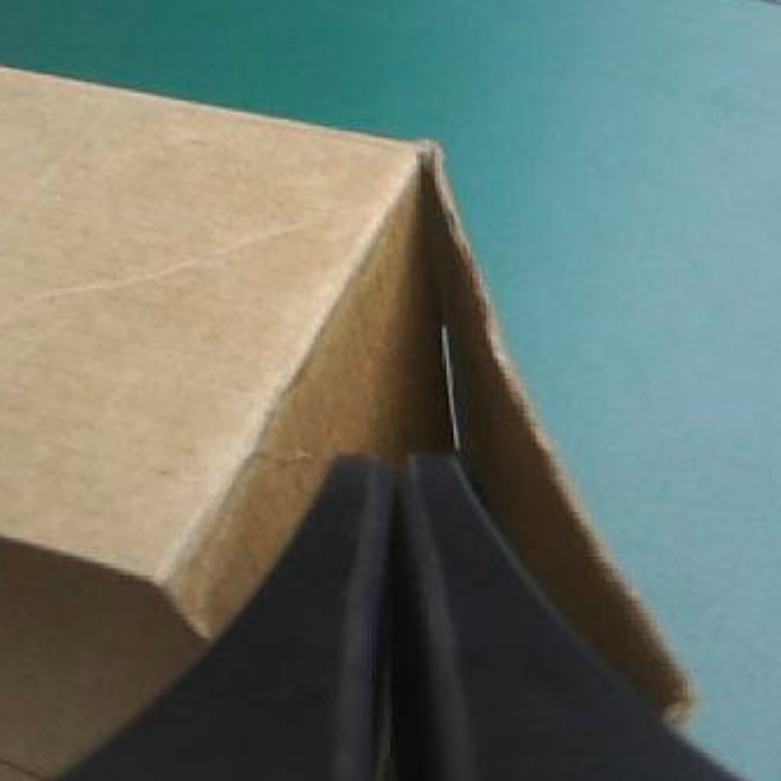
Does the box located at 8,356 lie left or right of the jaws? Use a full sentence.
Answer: The side of the gripper that the box located at 8,356 is on is the left.
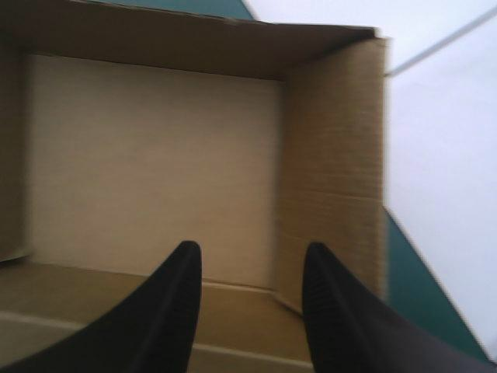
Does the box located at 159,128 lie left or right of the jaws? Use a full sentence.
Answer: The side of the gripper that the box located at 159,128 is on is the left.
